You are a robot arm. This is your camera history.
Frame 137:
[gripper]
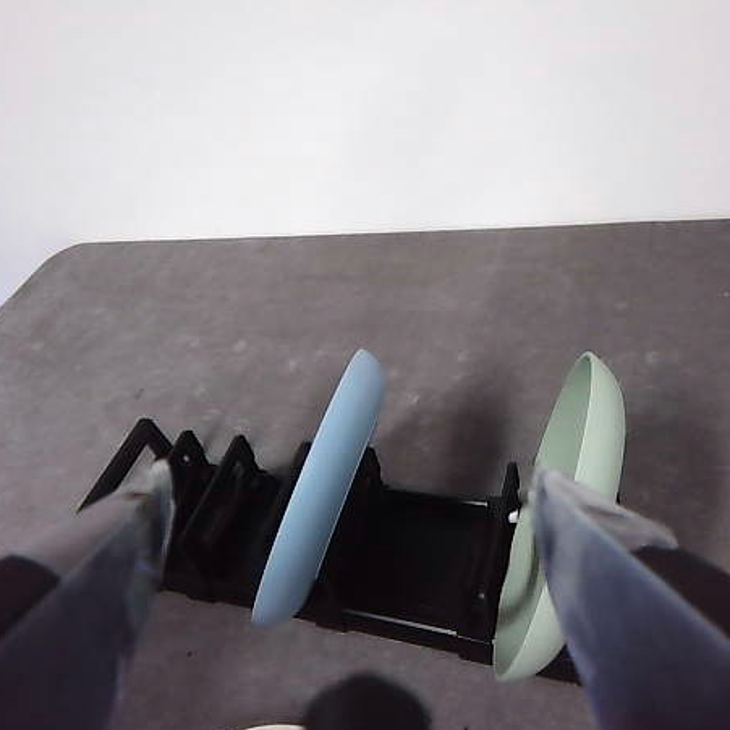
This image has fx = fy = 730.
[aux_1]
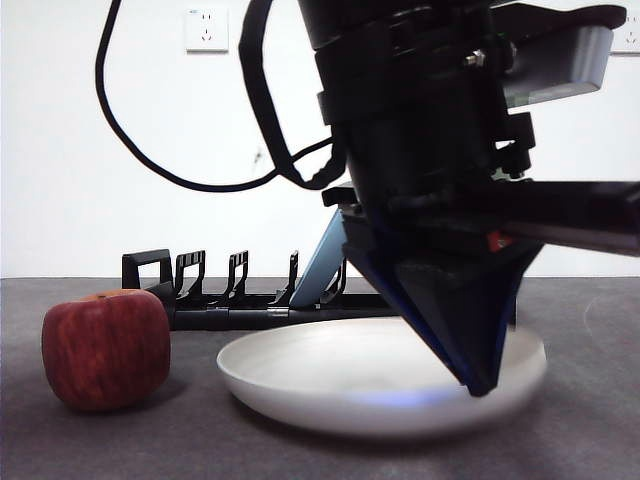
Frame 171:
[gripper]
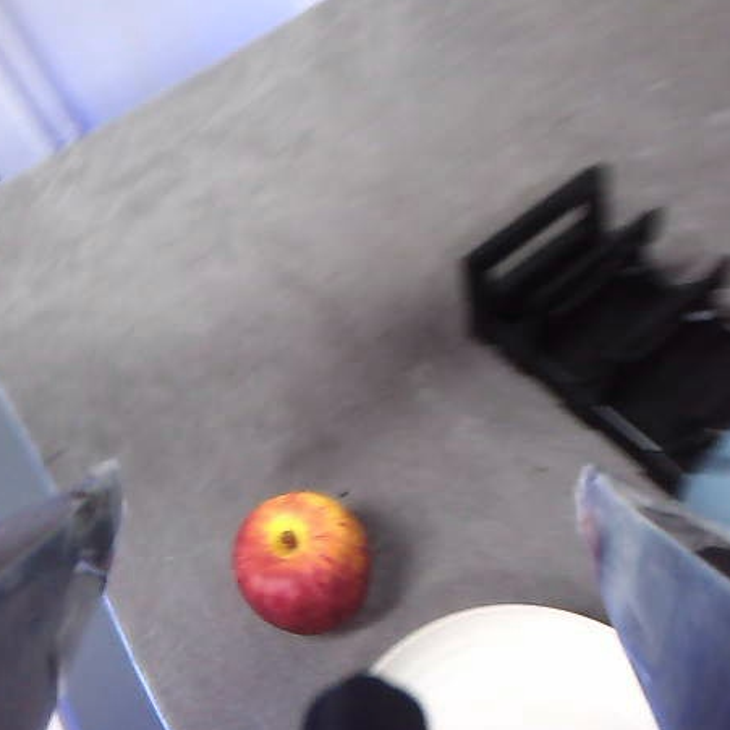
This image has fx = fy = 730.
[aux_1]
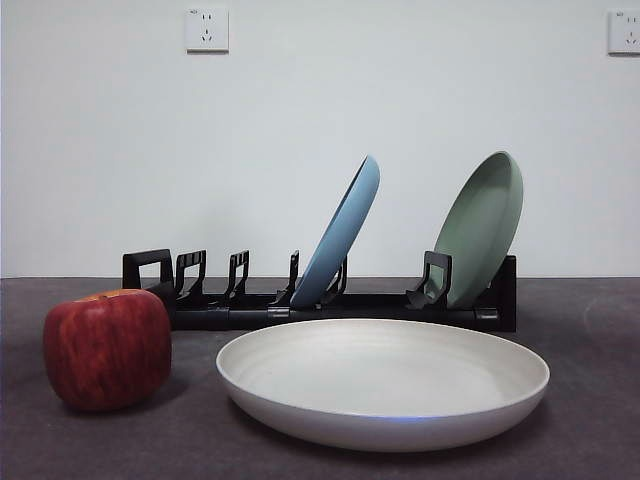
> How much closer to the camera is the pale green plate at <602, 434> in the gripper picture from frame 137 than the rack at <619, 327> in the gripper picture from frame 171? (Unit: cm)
9.9 centimetres
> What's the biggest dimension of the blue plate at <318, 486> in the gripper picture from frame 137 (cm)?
17.7 centimetres
